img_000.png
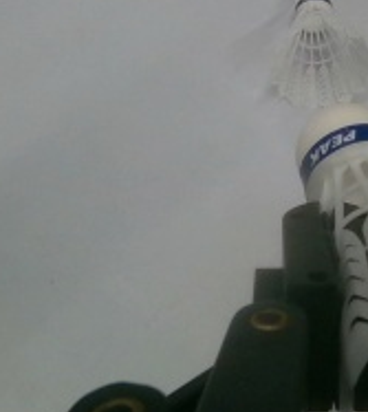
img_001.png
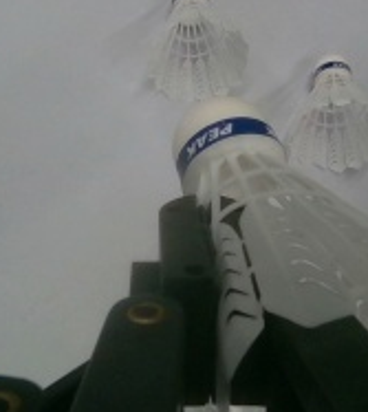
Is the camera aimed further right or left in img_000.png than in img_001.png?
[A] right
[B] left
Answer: [B]
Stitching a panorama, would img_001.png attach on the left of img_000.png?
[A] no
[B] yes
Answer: [A]
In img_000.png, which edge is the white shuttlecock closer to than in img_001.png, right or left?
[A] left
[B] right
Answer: [B]
